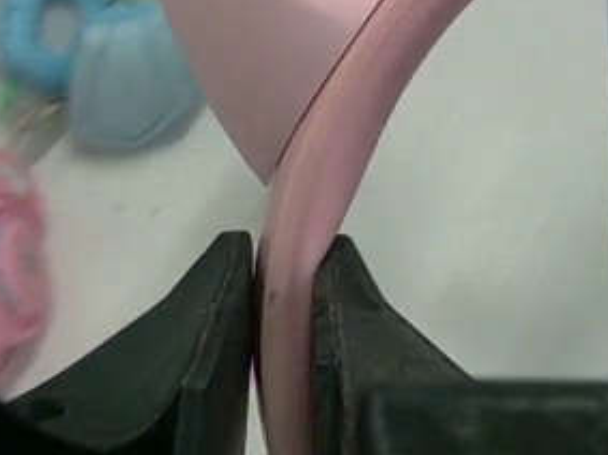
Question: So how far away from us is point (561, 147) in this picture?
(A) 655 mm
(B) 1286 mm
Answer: A

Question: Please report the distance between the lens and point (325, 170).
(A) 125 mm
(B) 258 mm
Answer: A

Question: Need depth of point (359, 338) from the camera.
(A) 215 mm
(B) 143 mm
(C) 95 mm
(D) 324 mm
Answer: C

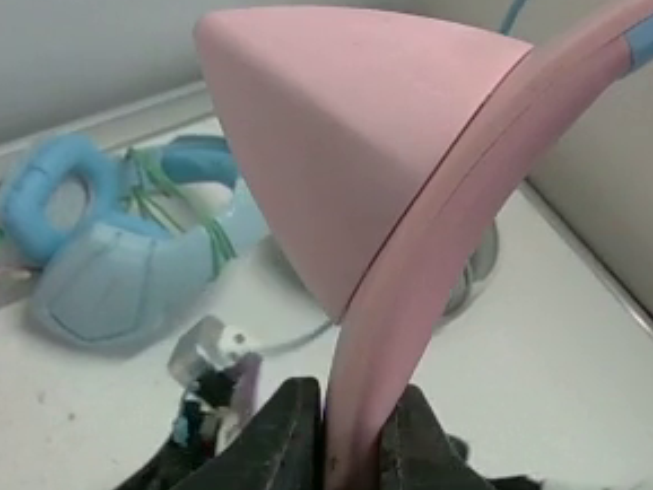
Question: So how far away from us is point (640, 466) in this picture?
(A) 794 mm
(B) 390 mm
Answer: A

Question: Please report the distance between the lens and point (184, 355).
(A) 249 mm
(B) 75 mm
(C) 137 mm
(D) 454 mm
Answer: D

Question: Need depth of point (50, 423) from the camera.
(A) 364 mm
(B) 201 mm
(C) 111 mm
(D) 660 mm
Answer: D

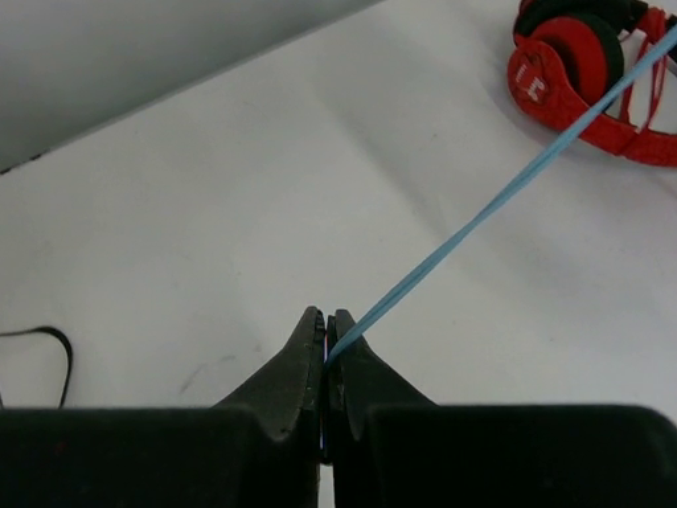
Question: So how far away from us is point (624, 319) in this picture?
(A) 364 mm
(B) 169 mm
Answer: A

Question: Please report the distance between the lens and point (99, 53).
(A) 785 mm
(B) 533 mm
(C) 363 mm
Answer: B

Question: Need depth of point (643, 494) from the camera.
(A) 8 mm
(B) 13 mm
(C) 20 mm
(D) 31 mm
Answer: D

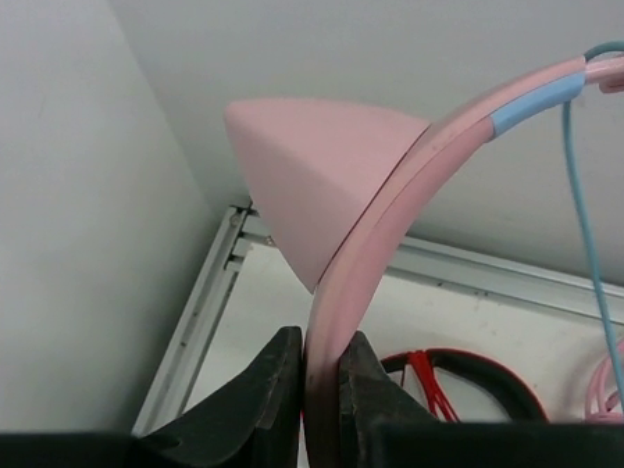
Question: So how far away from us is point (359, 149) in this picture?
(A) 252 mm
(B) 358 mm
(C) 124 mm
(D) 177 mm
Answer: C

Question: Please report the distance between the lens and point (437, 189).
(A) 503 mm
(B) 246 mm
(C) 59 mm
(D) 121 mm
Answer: D

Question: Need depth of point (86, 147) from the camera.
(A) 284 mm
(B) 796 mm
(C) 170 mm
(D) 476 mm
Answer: D

